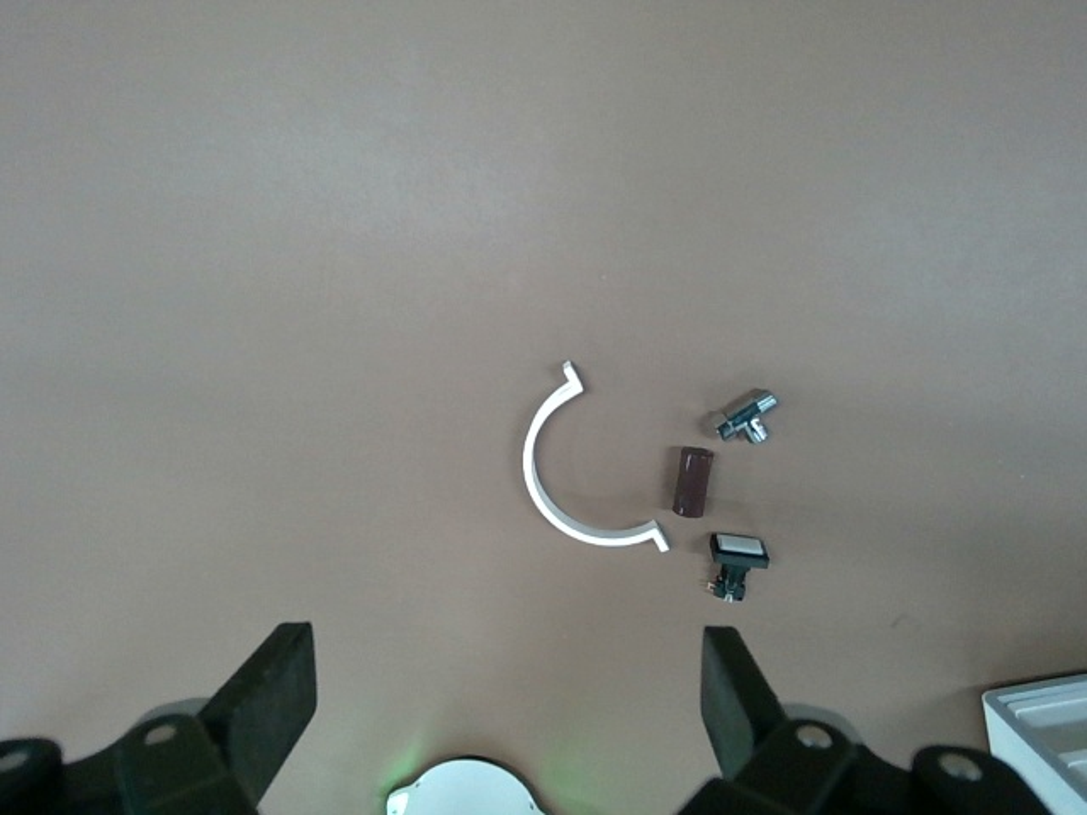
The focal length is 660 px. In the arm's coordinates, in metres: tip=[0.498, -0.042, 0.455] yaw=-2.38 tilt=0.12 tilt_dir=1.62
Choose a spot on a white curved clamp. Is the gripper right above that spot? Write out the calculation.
White curved clamp: pixel (571, 389)
Where the gripper would land: (574, 397)
Offset right in the image ≈ -0.004 m
Offset up in the image ≈ 0.008 m
Image right, in the arm's axes = (cos(yaw), sin(yaw)) = (cos(-2.38), sin(-2.38)) = (-0.724, -0.690)
Image up, in the arm's axes = (-sin(yaw), cos(yaw)) = (0.690, -0.724)
Move = offset right × image right + offset up × image up = -0.004 × (-0.724, -0.690) + 0.008 × (0.690, -0.724) = (0.008, -0.003) m
Target = tip + move = (0.498, -0.042) + (0.008, -0.003) = (0.506, -0.045) m
Length of the move = √(0.008² + (-0.003)²) = 0.009 m
Lined up (within 0.02 m)? 0.009 < 0.02, so yes
